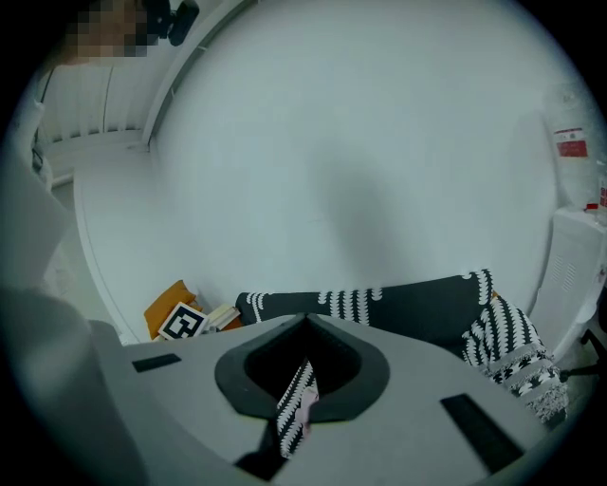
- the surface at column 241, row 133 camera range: 24.7 in
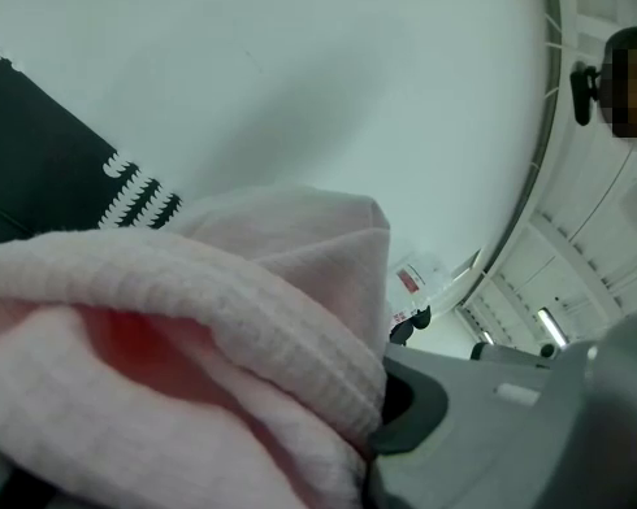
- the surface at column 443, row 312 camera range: 200.0 in
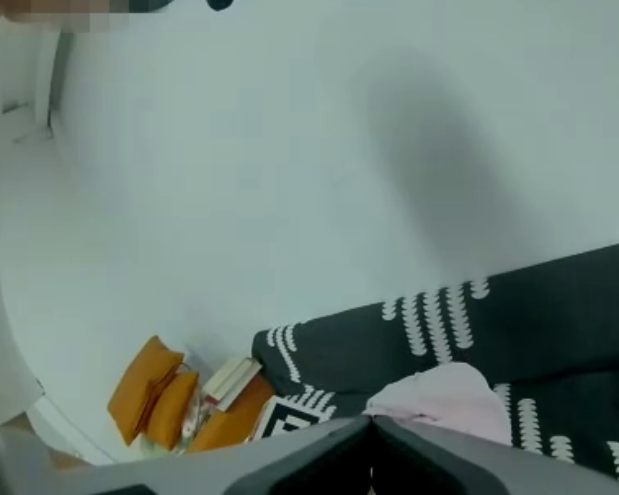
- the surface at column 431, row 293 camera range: 23.3 in
